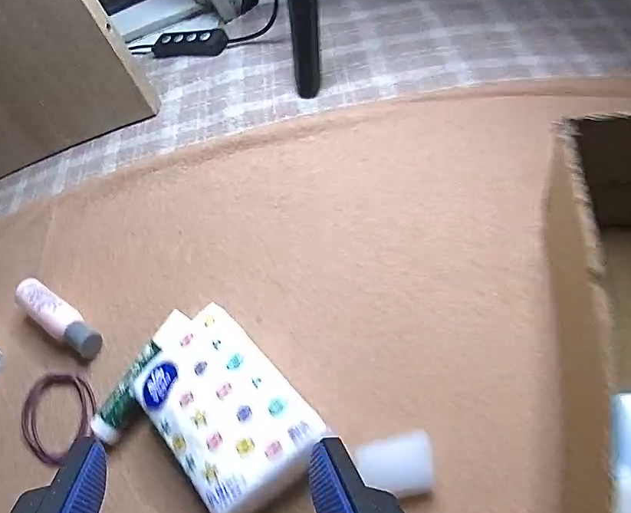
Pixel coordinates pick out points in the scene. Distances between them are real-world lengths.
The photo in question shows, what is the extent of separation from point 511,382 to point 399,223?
0.088m

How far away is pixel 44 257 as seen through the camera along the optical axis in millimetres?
278

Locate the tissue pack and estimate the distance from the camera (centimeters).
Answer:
(231, 415), 16.6 centimeters

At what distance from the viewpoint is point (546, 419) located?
0.535 ft

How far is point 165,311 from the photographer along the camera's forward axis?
23.1 centimetres

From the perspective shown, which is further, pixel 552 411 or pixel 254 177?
pixel 254 177

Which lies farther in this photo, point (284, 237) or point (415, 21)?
point (415, 21)

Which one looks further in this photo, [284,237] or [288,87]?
[288,87]

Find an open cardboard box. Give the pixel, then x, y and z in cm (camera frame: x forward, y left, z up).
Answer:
[580,270], at (13.6, -8.7, -0.1)

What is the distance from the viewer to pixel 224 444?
16.0 cm

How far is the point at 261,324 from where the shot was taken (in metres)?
0.214

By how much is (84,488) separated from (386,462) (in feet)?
0.363

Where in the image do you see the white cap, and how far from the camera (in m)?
(396, 460), 0.159 m

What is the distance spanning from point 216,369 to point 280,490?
0.176 ft

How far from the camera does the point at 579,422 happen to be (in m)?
0.136

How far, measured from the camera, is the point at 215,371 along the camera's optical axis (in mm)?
176

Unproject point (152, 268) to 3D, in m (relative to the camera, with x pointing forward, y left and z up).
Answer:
(0.247, 0.089, -0.005)

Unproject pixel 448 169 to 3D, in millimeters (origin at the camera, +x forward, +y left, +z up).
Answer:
(230, -68, 45)

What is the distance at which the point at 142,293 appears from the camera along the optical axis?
0.788ft

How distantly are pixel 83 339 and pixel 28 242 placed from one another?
12.3 cm
